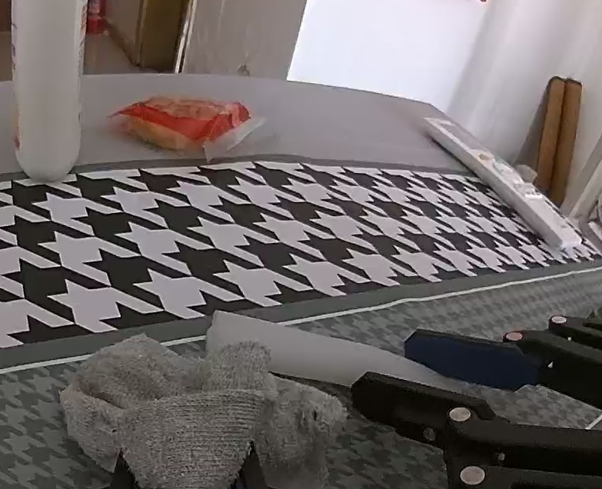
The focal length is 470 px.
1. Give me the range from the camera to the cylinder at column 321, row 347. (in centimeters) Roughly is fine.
Around 18 centimeters.
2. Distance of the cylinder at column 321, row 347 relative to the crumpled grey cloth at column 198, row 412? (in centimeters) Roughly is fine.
Looks like 9 centimeters.
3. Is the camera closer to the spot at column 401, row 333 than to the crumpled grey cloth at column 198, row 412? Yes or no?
No
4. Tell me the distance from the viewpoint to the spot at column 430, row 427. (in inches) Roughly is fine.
The depth is 6 inches.
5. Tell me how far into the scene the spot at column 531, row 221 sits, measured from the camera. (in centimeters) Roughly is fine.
About 38 centimeters from the camera.
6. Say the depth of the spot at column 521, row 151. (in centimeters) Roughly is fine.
Around 213 centimeters.
